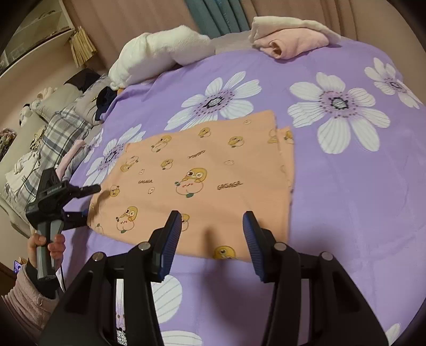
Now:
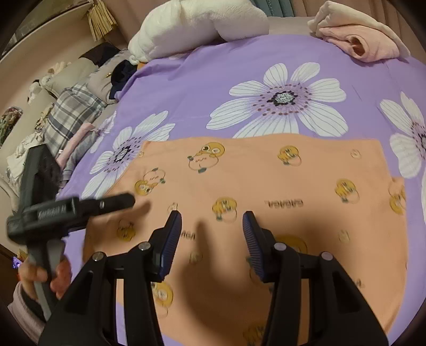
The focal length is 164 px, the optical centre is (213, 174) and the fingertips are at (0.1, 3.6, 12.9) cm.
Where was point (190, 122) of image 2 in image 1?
[155, 128]
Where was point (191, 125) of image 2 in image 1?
[155, 130]
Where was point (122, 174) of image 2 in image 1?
[111, 168]
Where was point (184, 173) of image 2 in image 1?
[148, 155]
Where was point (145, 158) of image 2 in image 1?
[127, 153]
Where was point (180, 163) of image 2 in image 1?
[147, 151]
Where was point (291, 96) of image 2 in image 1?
[219, 99]
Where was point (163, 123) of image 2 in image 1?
[138, 132]
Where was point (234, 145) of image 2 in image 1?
[177, 135]
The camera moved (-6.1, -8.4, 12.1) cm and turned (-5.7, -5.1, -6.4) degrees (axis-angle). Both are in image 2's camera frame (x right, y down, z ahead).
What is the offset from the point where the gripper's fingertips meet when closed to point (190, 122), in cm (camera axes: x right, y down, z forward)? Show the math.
Match in image 1: (155, 128)
Lens distortion: too large to triangulate
Depth ≈ 28.3 cm
Right of the camera ≈ -4.0 cm
Down from the camera ≈ -9.3 cm
Offset = (right, down, depth) − fingertips = (-4.0, -9.3, 28.3) − (0.1, 3.6, 12.9) = (-4.1, -12.9, 15.4) cm
Between the fingers? no
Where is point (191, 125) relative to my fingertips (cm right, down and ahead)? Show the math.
Match in image 1: (155, 130)
Lens distortion: too large to triangulate
Depth ≈ 27.6 cm
Right of the camera ≈ -3.9 cm
Down from the camera ≈ -8.5 cm
Offset = (right, down, depth) − fingertips = (-3.9, -8.5, 27.6) − (0.1, 3.6, 12.9) = (-4.0, -12.1, 14.7) cm
Between the fingers? no
